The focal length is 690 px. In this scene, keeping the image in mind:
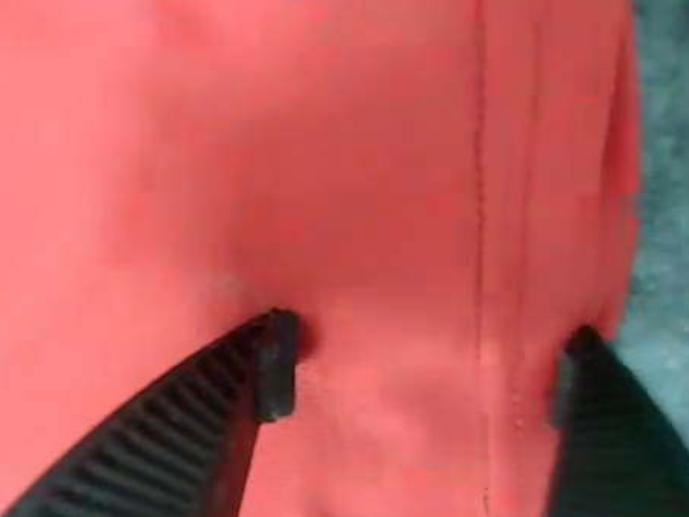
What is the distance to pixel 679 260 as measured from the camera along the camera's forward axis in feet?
0.381

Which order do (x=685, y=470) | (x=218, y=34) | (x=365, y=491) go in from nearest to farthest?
1. (x=685, y=470)
2. (x=218, y=34)
3. (x=365, y=491)

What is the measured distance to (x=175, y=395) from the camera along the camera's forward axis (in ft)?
0.343

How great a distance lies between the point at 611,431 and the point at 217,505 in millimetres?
53

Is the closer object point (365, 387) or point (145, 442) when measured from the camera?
point (145, 442)

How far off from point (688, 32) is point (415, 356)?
0.223 feet

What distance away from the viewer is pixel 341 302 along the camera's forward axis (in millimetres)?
125

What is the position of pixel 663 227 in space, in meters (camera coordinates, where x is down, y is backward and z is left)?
(-0.005, -0.114, -0.053)

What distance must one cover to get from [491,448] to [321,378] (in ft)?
0.108

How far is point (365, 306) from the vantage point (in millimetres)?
124

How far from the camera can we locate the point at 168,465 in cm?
9.2

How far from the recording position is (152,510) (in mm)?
86

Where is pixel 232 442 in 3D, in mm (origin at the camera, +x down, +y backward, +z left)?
(26, -101, 16)

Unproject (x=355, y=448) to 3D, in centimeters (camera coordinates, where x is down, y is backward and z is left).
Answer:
(3.5, -13.1, -0.2)

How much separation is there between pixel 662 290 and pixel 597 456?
4.1cm

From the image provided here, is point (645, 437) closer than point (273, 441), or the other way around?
point (645, 437)

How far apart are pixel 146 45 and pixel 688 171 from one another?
89 mm

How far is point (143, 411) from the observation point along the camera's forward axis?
0.100 metres

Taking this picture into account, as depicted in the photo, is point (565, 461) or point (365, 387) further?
point (365, 387)

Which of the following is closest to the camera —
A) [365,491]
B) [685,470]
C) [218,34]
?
[685,470]

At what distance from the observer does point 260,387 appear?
118 millimetres

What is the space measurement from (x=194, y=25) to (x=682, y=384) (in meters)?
0.104

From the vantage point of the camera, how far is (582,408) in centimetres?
9.9
